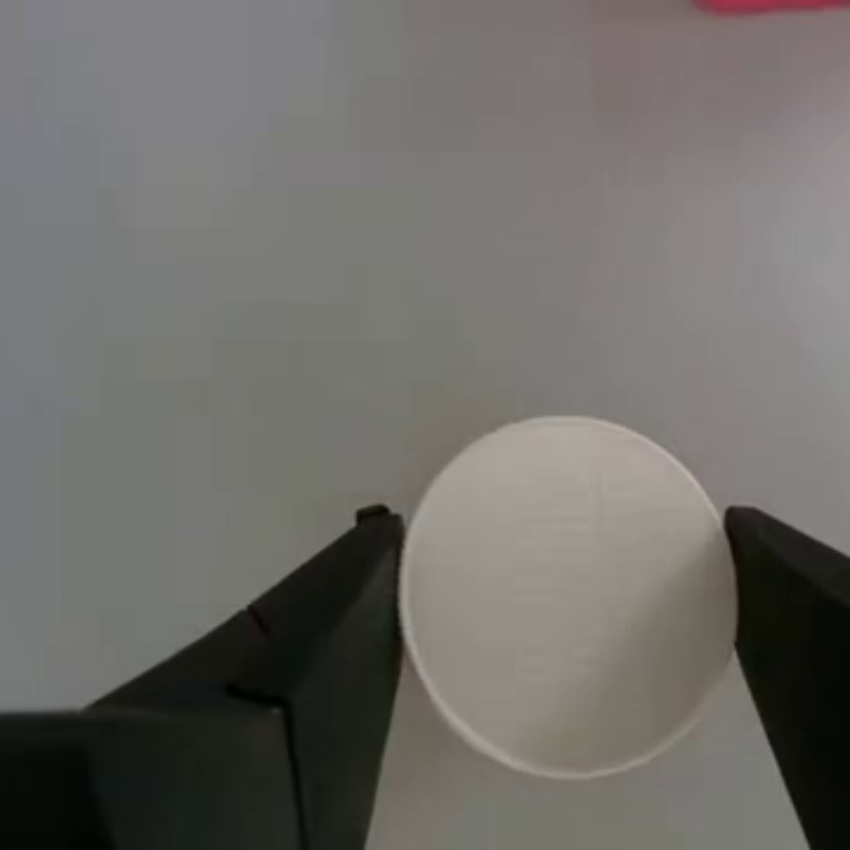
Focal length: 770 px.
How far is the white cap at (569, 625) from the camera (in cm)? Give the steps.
Real size: about 4.7 cm
Endpoints: (569, 416), (569, 777)
Size in pixels = 777 - 416 = 361 px
Distance from the camera = focal length * real size / size in pixels = 770 * 4.7 / 361 = 10.0 cm
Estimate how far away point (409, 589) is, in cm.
10.0
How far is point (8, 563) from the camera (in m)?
0.159
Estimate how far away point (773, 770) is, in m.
0.171
